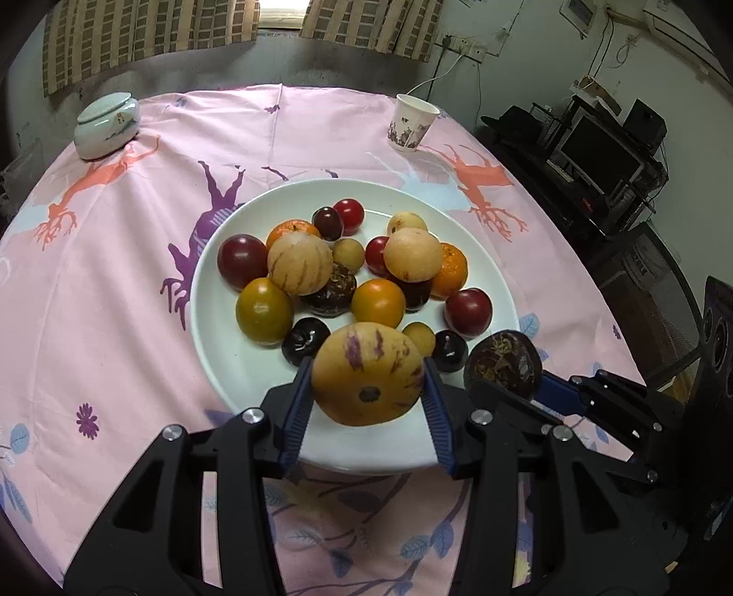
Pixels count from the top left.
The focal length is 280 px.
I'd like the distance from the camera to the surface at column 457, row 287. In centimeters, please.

22.4 cm

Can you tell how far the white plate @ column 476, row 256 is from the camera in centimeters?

25.9 cm

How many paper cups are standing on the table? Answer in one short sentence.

There is one paper cup on the table.

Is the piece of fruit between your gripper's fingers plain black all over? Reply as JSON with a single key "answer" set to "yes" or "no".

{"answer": "no"}

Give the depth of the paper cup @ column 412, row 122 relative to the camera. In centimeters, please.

36.5 cm

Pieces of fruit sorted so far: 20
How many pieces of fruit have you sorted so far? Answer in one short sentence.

I have sorted 20 pieces of fruit so far.

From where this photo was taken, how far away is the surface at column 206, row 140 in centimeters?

32.1 cm

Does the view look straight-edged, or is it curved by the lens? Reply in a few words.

Curved by a wide-angle lens

